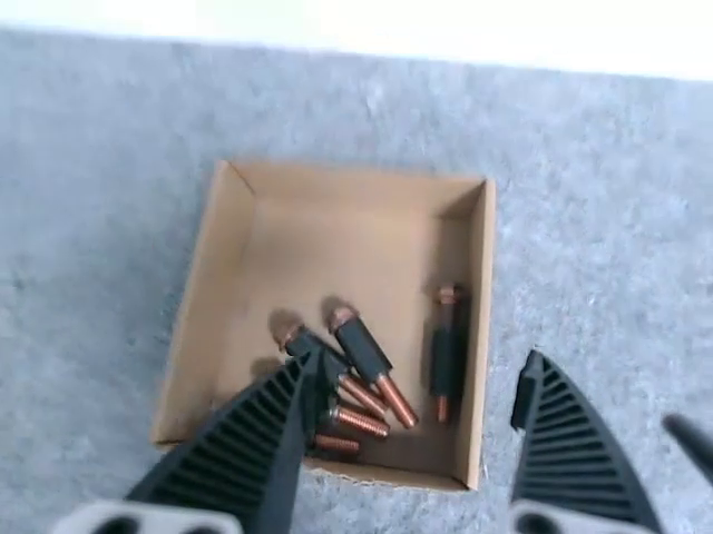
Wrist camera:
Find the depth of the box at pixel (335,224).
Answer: The depth is 31.5 centimeters.
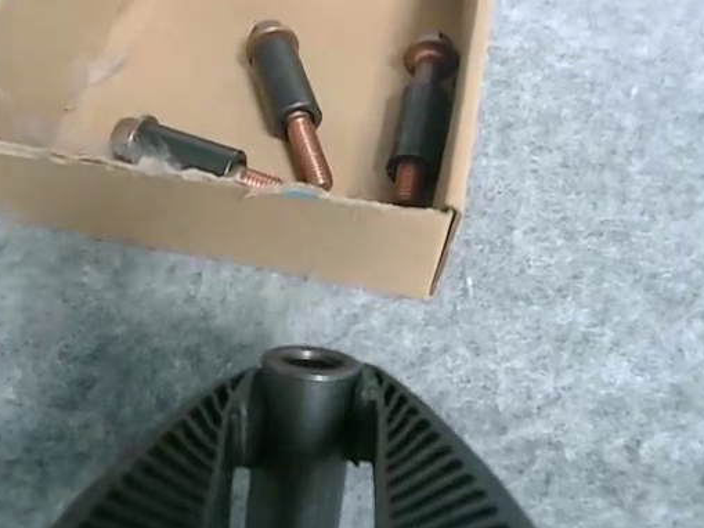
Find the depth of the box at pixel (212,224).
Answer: The depth is 18.6 centimeters.
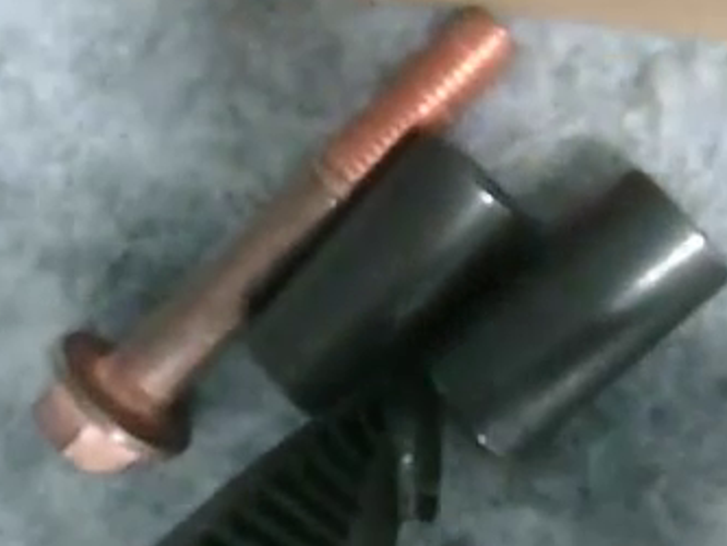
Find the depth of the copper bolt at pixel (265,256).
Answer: The depth is 12.7 centimeters.
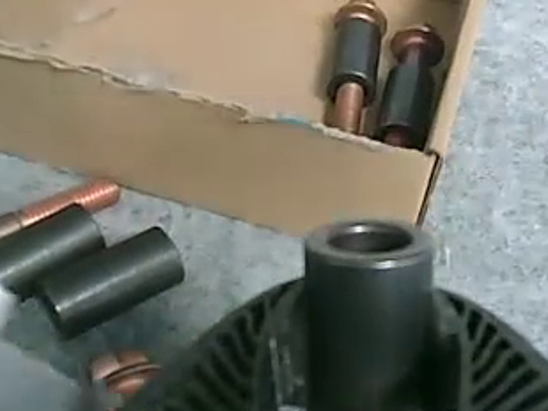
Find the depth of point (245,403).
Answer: The depth is 9.9 centimeters.
